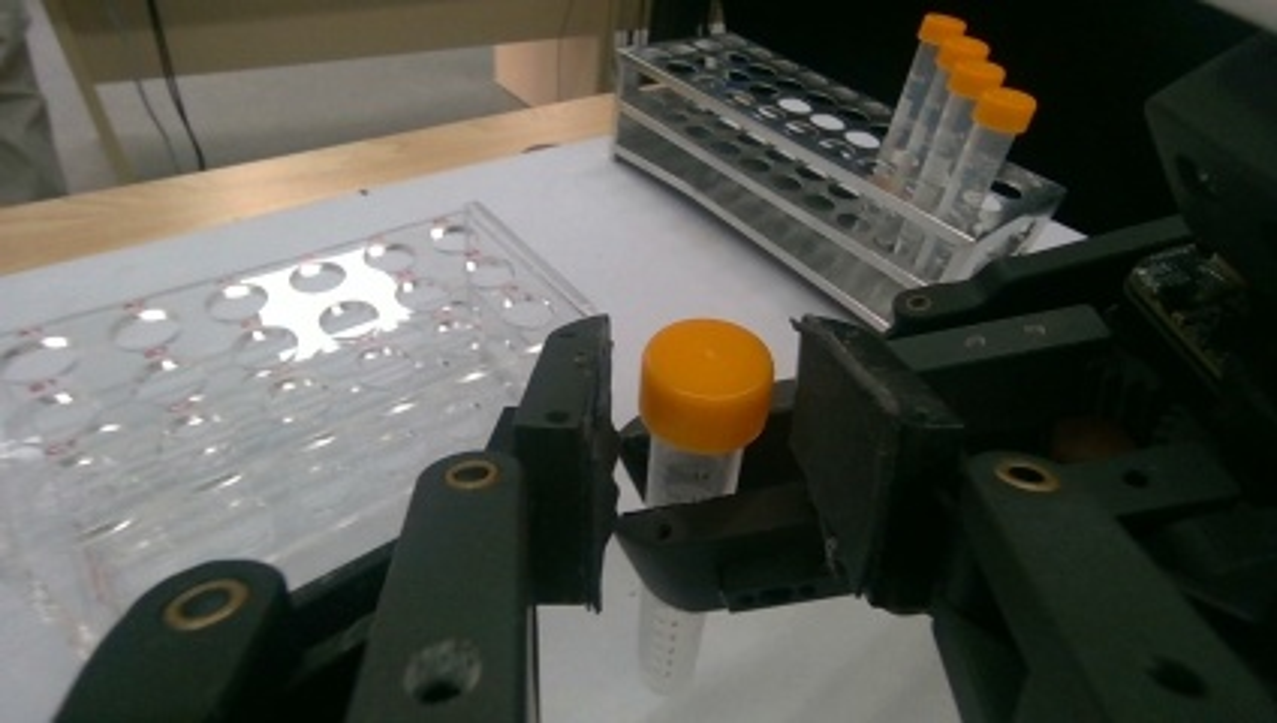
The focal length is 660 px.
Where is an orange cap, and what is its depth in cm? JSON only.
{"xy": [706, 359], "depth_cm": 9.5}
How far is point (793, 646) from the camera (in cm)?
21.4
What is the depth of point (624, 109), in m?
0.418
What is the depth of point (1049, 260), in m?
0.131
